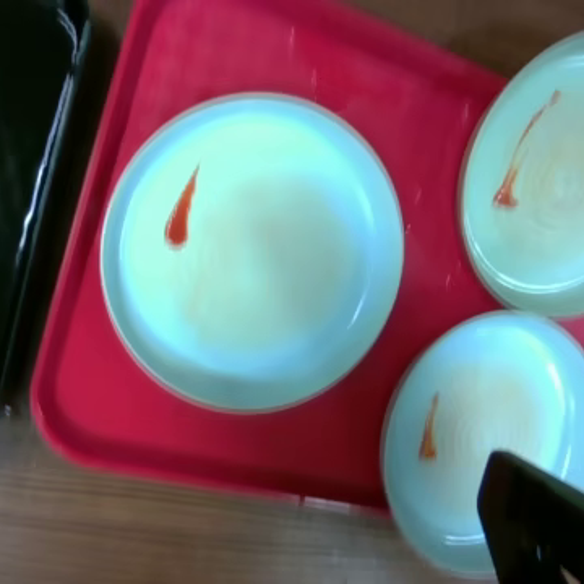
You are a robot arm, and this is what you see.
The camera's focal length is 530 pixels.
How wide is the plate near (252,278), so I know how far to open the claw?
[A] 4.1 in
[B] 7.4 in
[B] 7.4 in

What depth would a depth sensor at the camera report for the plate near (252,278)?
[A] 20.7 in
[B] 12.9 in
[B] 12.9 in

